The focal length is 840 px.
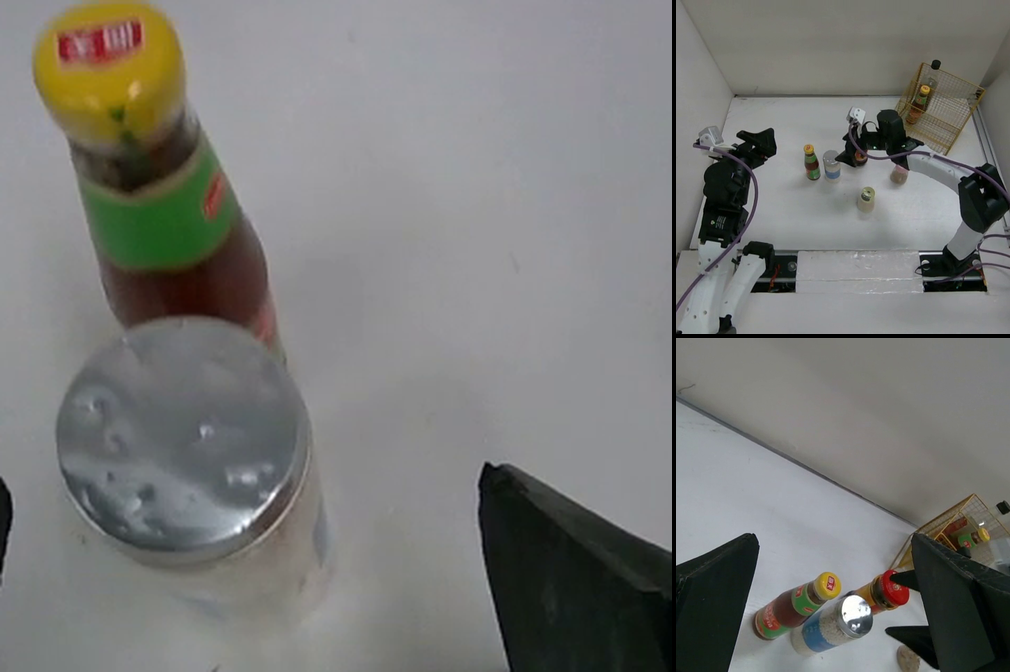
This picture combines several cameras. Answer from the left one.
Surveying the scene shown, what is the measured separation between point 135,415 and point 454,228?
226 millimetres

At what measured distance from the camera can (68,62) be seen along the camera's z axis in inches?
7.13

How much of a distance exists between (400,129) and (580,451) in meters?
0.17

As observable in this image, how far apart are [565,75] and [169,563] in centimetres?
33.0

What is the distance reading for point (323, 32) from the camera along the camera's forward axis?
43.4 centimetres

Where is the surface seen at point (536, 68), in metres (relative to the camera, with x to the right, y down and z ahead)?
(0.096, -0.130, 0.419)

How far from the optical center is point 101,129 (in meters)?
0.18

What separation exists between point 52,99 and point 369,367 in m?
0.20

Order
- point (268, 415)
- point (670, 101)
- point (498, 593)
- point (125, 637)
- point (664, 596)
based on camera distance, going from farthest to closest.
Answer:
point (670, 101) → point (125, 637) → point (268, 415) → point (498, 593) → point (664, 596)

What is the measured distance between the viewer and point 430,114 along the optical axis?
0.41 metres

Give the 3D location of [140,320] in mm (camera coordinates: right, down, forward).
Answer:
(-60, -4, 253)

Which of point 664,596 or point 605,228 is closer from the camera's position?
point 664,596

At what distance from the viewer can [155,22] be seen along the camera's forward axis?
186 mm

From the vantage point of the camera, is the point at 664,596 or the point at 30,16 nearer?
the point at 664,596

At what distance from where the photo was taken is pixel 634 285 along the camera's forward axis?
0.37 m

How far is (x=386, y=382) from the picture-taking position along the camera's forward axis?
0.35 metres

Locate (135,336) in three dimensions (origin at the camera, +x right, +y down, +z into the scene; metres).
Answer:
(-0.048, 0.000, 0.198)

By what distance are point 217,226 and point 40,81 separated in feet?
0.21

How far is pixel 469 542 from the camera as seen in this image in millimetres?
319

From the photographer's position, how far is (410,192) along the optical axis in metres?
0.39

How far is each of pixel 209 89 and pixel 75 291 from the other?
4.98 inches

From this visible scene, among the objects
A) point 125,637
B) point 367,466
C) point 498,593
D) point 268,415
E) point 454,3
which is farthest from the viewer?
point 454,3

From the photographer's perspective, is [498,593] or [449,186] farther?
[449,186]
